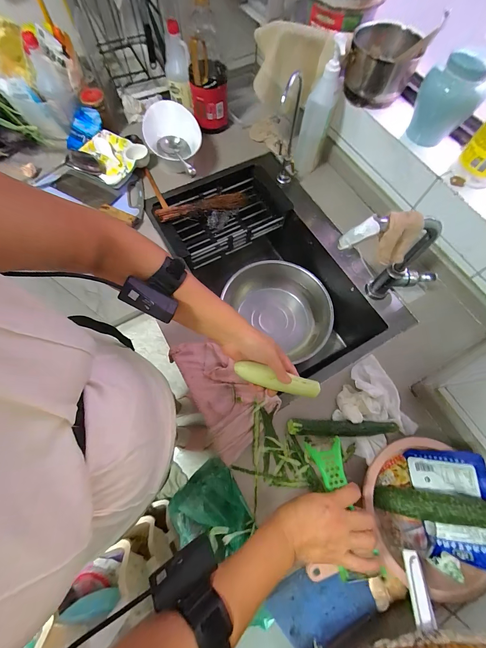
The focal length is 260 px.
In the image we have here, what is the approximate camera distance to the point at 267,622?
49.5 cm

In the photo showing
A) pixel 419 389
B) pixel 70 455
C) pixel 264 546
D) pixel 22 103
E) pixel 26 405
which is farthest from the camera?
pixel 22 103

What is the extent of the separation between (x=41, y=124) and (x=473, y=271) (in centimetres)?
124.2

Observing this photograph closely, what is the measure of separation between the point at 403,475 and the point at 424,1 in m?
1.16

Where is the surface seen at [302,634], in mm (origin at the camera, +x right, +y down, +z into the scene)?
(95, 498, 421)

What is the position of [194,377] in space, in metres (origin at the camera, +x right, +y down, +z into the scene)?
(-0.104, 0.116, 0.568)

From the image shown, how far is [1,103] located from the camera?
2.451 ft

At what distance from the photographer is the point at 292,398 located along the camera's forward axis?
1.889 ft

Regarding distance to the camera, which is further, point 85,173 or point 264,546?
point 85,173

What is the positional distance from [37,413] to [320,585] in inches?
20.94

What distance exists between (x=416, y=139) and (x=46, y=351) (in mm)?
876

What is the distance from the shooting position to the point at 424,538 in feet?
1.50

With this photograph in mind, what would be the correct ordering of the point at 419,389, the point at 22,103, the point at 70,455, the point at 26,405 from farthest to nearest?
the point at 22,103 > the point at 419,389 > the point at 70,455 > the point at 26,405

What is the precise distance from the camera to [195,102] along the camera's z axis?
801 millimetres

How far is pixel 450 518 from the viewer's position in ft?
1.32

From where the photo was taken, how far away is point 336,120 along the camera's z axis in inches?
28.78

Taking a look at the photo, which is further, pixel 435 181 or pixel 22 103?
pixel 22 103

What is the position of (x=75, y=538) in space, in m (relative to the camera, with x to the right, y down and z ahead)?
(-0.137, 0.176, 0.215)

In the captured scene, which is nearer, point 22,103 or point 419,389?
point 419,389

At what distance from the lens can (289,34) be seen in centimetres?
59.6

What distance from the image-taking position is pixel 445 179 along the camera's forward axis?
0.58m

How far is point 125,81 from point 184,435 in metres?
1.33

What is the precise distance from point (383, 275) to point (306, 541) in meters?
0.54
